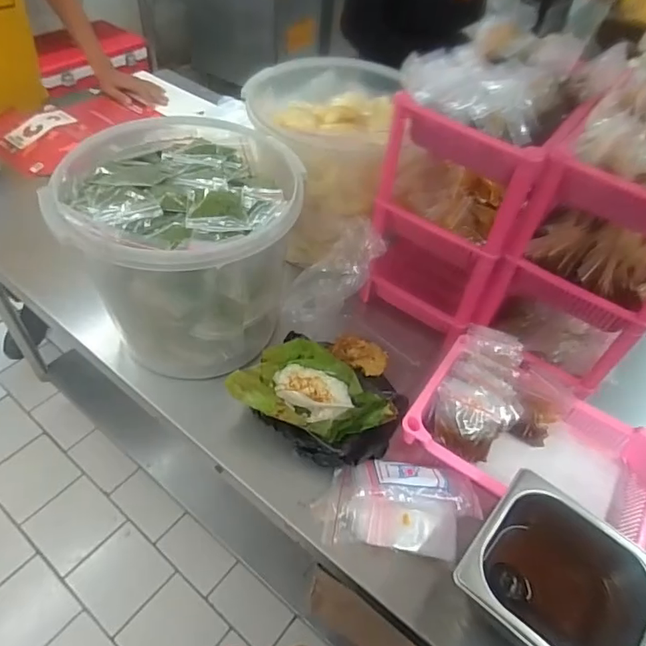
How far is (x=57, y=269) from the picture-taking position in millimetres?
1076

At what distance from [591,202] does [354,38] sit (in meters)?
0.857

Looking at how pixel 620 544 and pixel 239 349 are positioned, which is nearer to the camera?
pixel 620 544

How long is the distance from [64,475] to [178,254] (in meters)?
1.099

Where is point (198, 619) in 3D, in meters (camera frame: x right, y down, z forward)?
(-0.290, 0.693, 1.174)

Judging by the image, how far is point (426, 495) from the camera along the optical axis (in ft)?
1.921

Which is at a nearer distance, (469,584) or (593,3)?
(469,584)

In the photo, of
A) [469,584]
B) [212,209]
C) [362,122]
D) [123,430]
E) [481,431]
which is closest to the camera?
[469,584]

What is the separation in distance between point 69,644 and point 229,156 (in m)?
1.153

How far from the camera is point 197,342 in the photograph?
65.4cm

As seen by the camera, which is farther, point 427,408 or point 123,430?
point 123,430

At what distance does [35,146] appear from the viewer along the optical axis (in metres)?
1.015

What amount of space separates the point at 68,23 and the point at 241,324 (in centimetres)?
91.6

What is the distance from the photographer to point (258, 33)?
7.066 ft

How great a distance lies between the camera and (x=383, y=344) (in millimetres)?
797

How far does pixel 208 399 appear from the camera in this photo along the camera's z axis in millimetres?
800

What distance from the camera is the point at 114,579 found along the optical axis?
1.216m

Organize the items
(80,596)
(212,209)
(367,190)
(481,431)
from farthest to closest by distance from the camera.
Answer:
(80,596)
(367,190)
(481,431)
(212,209)

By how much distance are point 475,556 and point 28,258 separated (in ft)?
3.294

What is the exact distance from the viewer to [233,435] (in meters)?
0.795

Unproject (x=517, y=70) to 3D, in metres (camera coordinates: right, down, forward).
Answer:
(0.252, -0.328, 0.652)

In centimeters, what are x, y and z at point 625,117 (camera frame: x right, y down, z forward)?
(31.0, -21.1, 51.6)

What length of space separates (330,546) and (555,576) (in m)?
0.263
